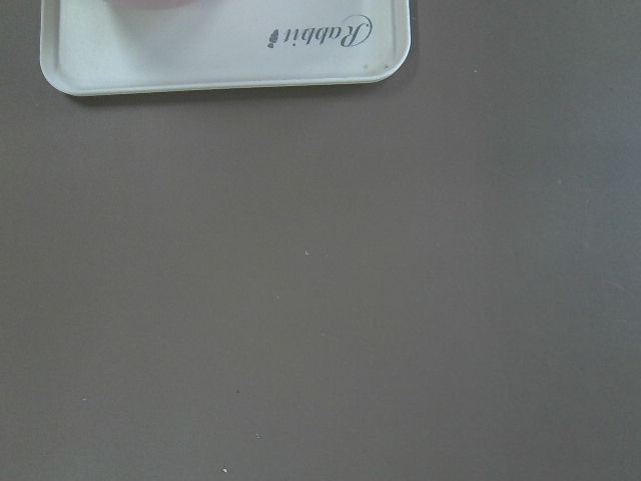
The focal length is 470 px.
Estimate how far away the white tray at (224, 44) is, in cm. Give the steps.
Real size ≈ 31.1 cm
Edges: (39, 48), (410, 48)
Size in pixels = 410 − 39 = 371 px
Distance from the camera = focal length × real size ÷ size in pixels = 470 × 31.1 ÷ 371 = 39.4 cm
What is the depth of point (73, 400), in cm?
37.4
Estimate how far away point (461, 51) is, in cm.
38.4
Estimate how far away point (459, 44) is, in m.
0.385
